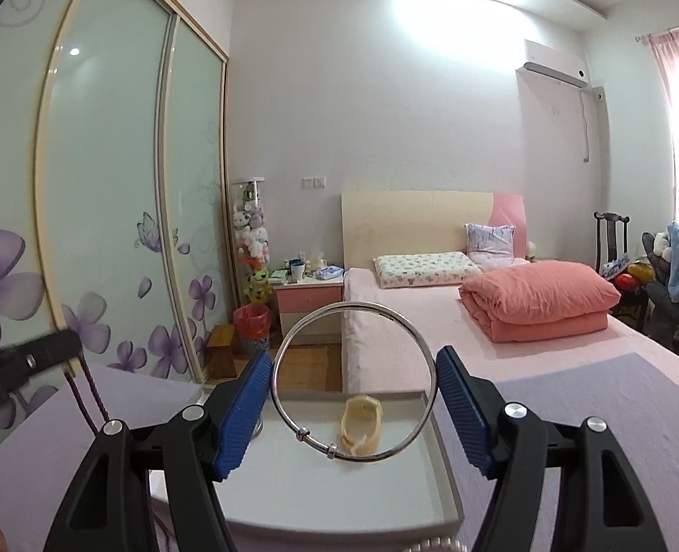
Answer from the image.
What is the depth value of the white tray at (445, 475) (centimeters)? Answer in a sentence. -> In this image, the depth of the white tray at (445, 475) is roughly 23.5 cm.
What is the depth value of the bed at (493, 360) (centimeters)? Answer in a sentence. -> In this image, the depth of the bed at (493, 360) is roughly 96.9 cm.
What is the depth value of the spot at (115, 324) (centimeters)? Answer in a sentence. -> In this image, the depth of the spot at (115, 324) is roughly 96.2 cm.
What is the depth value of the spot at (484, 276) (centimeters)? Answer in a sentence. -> In this image, the depth of the spot at (484, 276) is roughly 129.0 cm.
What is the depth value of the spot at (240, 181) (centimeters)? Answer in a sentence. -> In this image, the depth of the spot at (240, 181) is roughly 201.8 cm.
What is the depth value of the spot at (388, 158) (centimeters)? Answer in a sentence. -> In this image, the depth of the spot at (388, 158) is roughly 207.3 cm.
